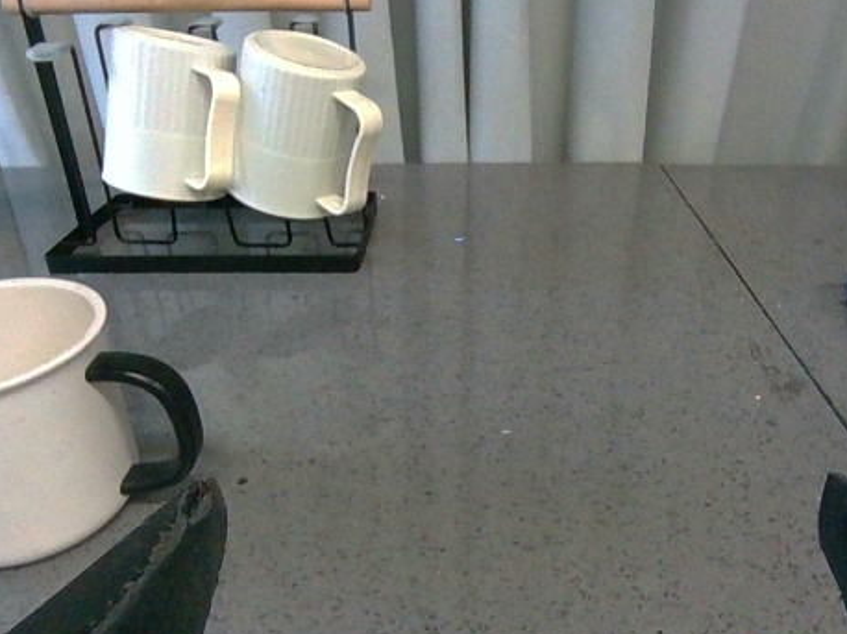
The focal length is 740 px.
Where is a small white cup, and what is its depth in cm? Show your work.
Location: (174, 87)
Edges: (166, 198), (178, 34)
Span in the image = sqrt((178 - 166)^2 + (198 - 34)^2) = 164 px
Physical span ≈ 10.1 cm
Depth = focal length * physical span / span in the image = 740 * 10.1 / 164 = 45.6 cm
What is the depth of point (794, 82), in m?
0.723
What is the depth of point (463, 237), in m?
0.580
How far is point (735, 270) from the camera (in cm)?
52.1
